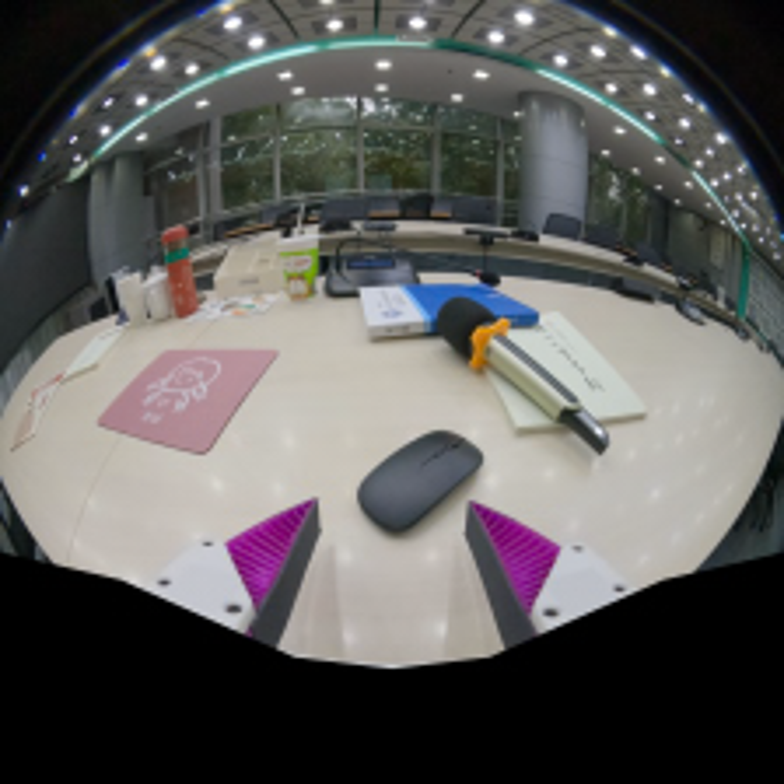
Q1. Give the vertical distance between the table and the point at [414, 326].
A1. Approx. 2.1 centimetres.

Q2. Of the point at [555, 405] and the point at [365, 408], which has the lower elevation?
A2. The point at [365, 408].

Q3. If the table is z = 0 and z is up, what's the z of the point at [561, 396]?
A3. Approx. 4.0 centimetres.

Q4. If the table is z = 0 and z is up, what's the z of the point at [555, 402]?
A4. Approx. 3.4 centimetres.

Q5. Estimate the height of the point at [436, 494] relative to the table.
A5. Approx. 1.7 centimetres.

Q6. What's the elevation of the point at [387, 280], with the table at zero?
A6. Approx. 2.6 centimetres.

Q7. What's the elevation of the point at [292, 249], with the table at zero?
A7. Approx. 11.5 centimetres.

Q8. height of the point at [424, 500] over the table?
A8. Approx. 1.7 centimetres.

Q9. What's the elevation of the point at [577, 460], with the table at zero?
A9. Approx. 0.0 centimetres.

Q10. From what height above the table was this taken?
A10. Approx. 20.6 centimetres.

